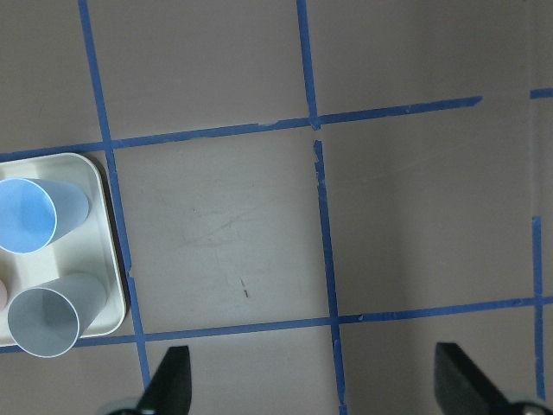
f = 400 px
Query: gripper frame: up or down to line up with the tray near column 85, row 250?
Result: down
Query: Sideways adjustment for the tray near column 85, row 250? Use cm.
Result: 24.6 to the left
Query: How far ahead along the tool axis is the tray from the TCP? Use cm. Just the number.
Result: 31.5
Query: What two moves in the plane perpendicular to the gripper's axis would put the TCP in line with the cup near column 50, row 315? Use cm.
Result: 27.5 to the left and 9.6 down
